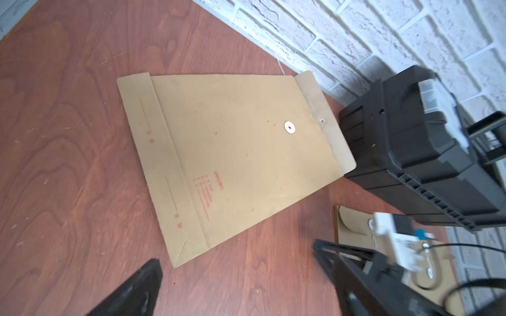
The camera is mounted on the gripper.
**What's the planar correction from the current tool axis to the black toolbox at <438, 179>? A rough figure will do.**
right: 0.35 m / down: 0.08 m

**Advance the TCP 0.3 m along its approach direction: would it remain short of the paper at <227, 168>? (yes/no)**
no

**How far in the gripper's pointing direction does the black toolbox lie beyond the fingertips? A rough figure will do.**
approximately 0.21 m

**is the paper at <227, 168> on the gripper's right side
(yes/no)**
no

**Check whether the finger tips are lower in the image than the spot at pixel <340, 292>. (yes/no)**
no

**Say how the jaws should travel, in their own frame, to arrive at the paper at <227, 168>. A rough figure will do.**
left: 0.03 m / down: 0.04 m / forward: 0.18 m

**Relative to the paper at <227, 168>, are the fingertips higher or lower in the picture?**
lower

